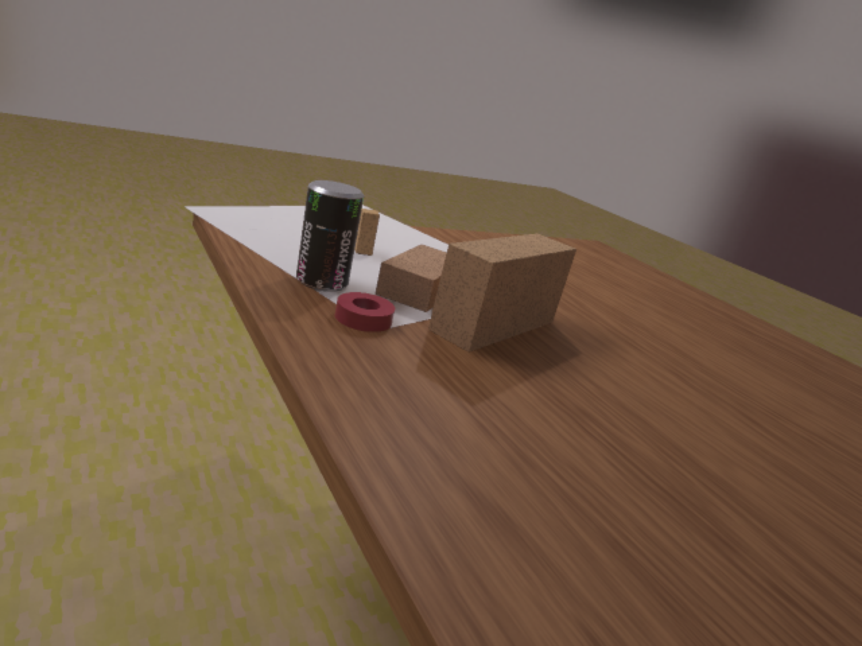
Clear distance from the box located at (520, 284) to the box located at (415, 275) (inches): 1.3 inches
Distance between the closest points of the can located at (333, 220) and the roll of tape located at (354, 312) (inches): 1.6 inches
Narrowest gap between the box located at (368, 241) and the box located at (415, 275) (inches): 2.9 inches
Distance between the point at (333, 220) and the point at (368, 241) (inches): 7.7 inches
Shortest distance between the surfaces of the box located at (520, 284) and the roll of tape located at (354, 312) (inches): 1.7 inches
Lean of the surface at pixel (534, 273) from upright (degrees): 0 deg
